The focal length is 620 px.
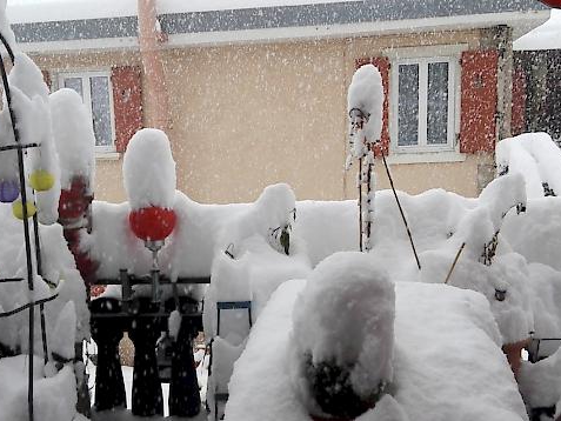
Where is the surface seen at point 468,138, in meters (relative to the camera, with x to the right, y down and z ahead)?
(2.33, -0.90, 7.76)

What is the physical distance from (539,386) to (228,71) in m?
6.58

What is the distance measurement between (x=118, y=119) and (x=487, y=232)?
644cm

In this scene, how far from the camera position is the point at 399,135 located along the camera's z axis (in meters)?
8.06

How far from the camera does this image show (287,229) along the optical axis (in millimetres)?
2899

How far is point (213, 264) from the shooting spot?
2602 mm

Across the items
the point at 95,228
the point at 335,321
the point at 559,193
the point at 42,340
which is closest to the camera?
the point at 335,321

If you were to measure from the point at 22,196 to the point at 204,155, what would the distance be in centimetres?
635

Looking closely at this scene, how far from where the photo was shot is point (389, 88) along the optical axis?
7828 mm

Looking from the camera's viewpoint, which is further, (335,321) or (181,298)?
(181,298)

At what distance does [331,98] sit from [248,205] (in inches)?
210

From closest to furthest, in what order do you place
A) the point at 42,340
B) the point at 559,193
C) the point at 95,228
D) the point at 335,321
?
the point at 335,321, the point at 42,340, the point at 95,228, the point at 559,193

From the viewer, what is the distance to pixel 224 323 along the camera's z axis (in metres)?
2.50

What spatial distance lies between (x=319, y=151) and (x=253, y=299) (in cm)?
574

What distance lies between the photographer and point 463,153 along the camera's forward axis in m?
7.80

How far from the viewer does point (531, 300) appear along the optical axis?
270 centimetres

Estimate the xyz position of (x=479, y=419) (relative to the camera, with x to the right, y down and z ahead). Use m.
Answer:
(0.41, 0.43, 1.30)

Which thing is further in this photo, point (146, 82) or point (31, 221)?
point (146, 82)

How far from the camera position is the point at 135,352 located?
2.96 meters

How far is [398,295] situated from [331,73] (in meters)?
6.38

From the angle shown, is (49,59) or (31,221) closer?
(31,221)

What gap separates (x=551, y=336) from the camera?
2858 millimetres

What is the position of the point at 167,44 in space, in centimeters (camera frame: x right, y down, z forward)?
(-142, -209, 770)
